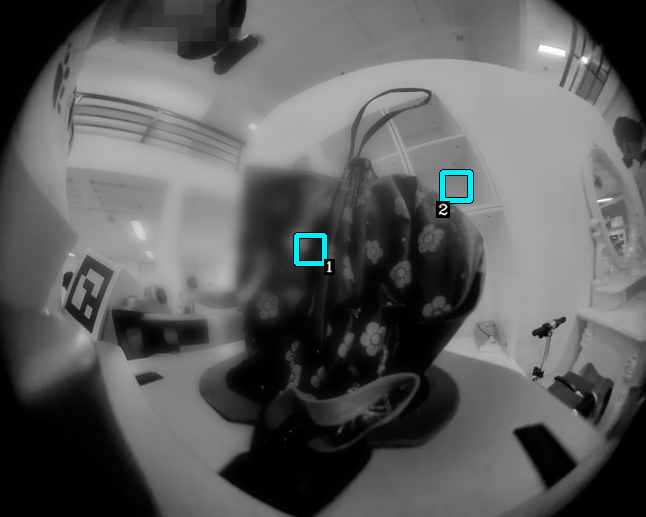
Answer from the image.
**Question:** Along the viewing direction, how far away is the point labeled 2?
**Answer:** 0.627 metres

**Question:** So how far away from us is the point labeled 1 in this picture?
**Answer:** 0.056 metres

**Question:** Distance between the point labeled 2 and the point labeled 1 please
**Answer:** 1.002 metres

